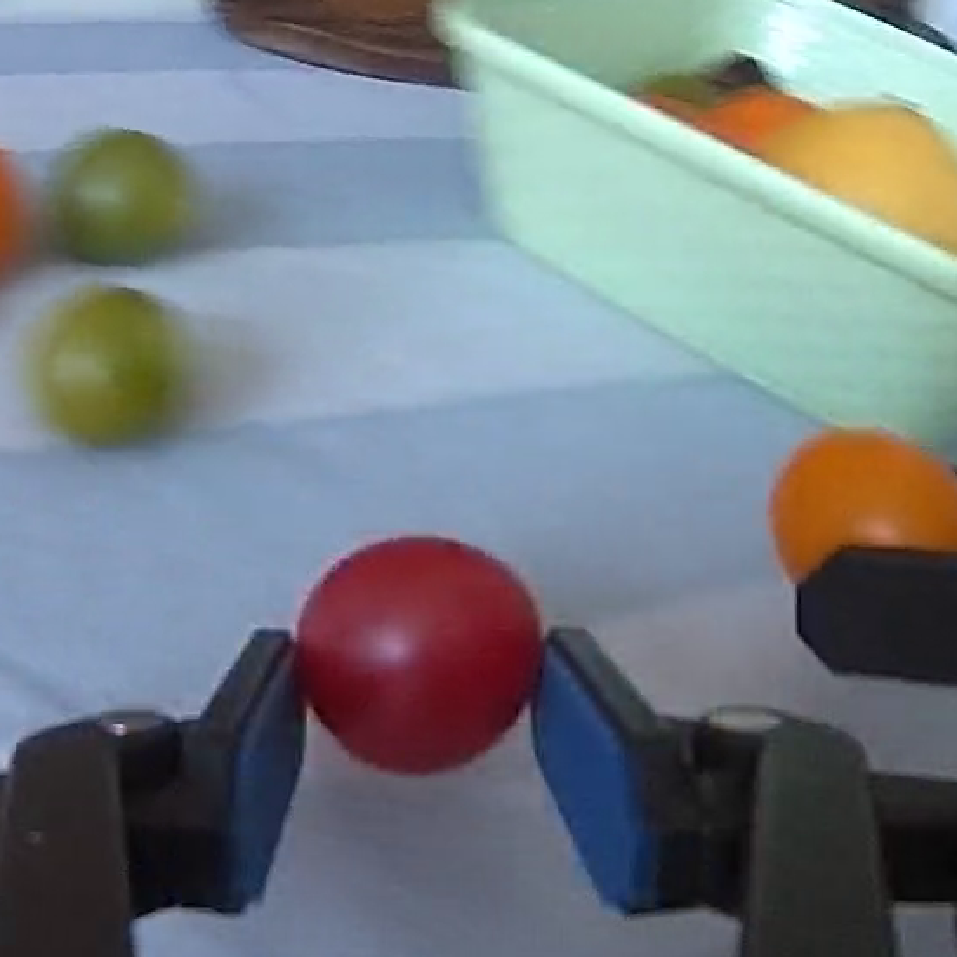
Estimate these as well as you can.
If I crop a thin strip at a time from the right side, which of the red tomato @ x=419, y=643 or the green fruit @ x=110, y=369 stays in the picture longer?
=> the green fruit
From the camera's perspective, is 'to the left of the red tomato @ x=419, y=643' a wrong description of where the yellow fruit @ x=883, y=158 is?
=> yes
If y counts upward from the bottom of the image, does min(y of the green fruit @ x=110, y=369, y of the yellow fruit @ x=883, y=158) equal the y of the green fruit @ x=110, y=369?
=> yes
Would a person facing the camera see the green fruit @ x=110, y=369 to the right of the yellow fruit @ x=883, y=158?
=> yes
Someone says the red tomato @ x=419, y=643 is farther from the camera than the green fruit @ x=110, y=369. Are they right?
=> no
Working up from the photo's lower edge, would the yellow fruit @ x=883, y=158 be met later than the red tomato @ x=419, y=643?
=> yes
